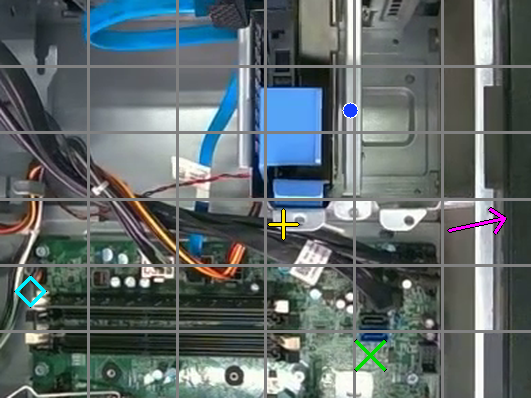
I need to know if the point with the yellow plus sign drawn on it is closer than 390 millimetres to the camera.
Yes.
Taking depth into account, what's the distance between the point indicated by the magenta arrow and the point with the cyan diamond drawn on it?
288 millimetres.
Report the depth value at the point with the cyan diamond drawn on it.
341 millimetres.
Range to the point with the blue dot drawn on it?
182 millimetres.
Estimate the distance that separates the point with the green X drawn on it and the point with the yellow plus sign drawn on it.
167 millimetres.
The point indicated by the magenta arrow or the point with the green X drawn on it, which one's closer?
The point indicated by the magenta arrow.
